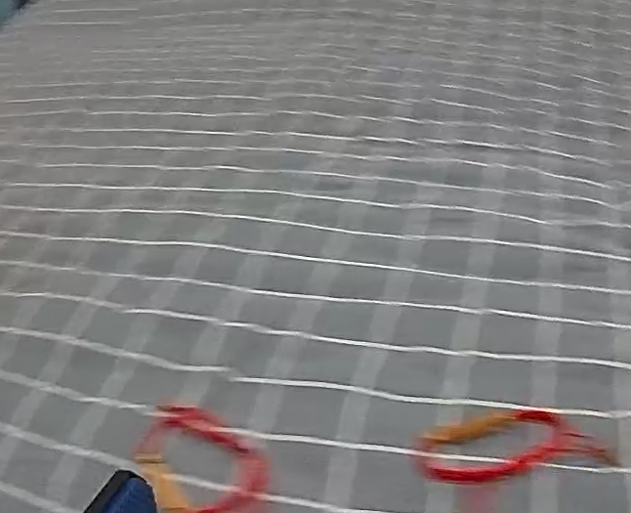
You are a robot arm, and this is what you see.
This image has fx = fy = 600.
Q1. Depth estimate for pixel [617, 448], please.
A1. about 269 millimeters

Q2. Please identify which of pixel [614, 198] and pixel [143, 49] is nearest the camera.
A2. pixel [614, 198]

Q3. Estimate the camera's range to pixel [188, 45].
A3. about 788 millimeters

Q4. Find the depth of pixel [439, 485].
A4. about 265 millimeters

Q5. What's the camera depth reading for pixel [129, 277]?
A5. about 415 millimeters

Q6. What is the depth value of pixel [598, 12]?
A6. about 738 millimeters

Q7. Using depth, how far is pixel [129, 277] from pixel [617, 448]?
A7. about 332 millimeters

